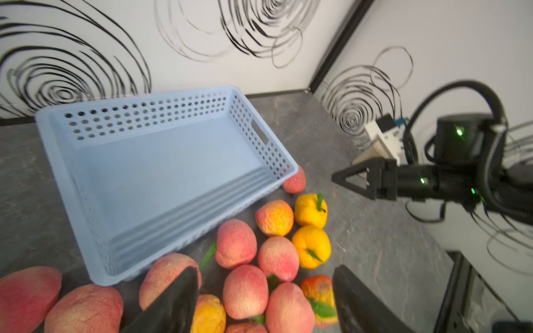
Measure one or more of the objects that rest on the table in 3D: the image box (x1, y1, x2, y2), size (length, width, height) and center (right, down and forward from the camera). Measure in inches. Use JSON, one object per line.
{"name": "pink peach", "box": [215, 219, 257, 269], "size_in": [2.4, 2.3, 2.6], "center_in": [-2.2, 4.8, 12.0]}
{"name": "blue plastic basket", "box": [36, 87, 298, 286], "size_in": [14.7, 10.1, 3.3], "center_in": [-5.0, -0.7, 14.2]}
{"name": "yellow fruit", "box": [255, 200, 294, 236], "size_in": [2.4, 2.1, 2.5], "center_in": [0.4, 3.9, 14.1]}

